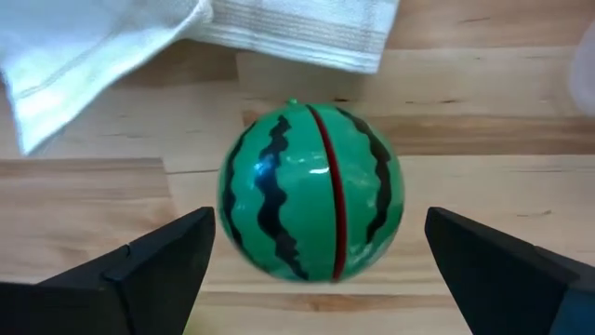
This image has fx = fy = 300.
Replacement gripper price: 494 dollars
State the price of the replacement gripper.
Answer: 494 dollars
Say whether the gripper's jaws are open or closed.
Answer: The gripper's jaws are open.
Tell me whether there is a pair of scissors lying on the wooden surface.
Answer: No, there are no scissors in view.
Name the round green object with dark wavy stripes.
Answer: A toy watermelon
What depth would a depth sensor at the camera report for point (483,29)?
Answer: 106 millimeters
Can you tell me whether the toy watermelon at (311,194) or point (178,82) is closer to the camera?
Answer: The toy watermelon at (311,194)
